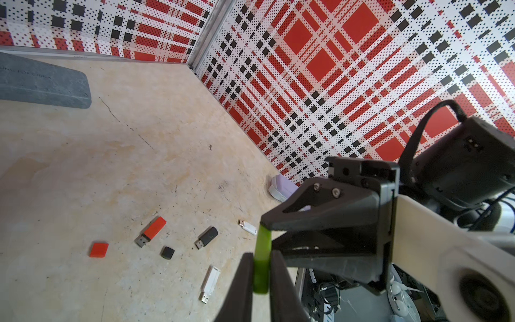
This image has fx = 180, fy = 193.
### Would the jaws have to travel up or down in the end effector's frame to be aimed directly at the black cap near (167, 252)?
Down.

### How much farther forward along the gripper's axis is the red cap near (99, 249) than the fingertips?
11.1 cm.

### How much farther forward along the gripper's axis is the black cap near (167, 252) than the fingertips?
14.5 cm.

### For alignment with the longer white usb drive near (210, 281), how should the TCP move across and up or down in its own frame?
Left by 9.0 cm; down by 24.5 cm.

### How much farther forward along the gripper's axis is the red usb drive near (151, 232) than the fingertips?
15.9 cm.

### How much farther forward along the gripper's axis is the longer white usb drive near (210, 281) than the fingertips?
13.6 cm.

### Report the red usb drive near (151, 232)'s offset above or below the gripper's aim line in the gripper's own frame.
Down by 15.4 cm.

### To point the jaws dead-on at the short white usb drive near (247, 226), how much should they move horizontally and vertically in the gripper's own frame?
Left by 3.1 cm; down by 25.8 cm.

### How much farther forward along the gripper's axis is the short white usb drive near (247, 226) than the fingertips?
27.0 cm.

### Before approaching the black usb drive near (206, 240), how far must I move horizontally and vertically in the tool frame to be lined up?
Left by 10.7 cm; down by 21.2 cm.

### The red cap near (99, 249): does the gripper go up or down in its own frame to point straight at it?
Down.

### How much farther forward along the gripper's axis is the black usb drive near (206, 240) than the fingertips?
19.2 cm.

